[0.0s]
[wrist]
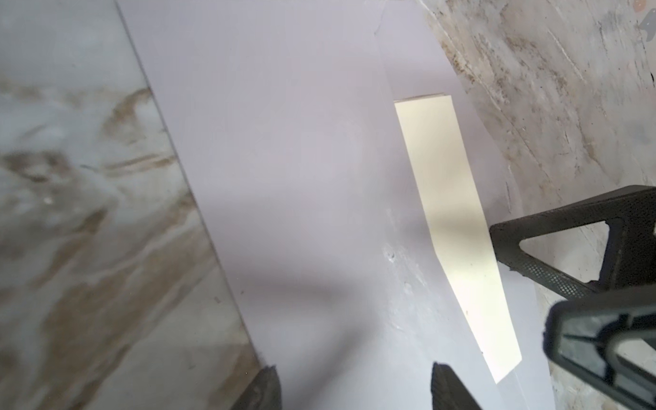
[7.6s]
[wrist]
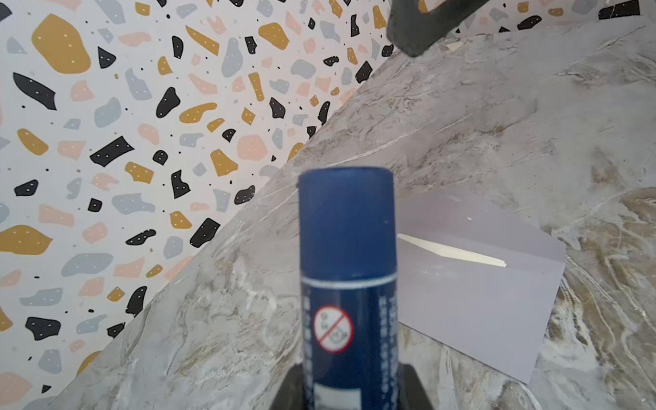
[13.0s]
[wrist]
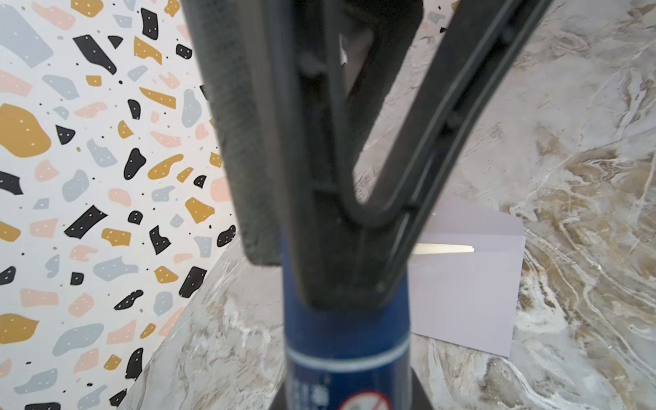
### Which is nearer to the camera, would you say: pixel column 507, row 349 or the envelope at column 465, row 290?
pixel column 507, row 349

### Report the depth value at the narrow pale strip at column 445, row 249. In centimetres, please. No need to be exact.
35 centimeters

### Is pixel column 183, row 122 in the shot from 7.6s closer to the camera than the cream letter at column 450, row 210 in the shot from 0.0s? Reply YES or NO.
NO

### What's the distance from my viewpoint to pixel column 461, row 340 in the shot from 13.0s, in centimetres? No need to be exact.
28 centimeters

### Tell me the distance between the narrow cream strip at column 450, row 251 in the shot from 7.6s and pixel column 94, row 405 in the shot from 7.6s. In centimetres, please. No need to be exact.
51 centimeters

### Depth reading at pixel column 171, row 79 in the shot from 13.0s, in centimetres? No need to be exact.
60 centimeters

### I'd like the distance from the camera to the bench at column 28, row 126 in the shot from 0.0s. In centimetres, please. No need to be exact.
8 centimeters

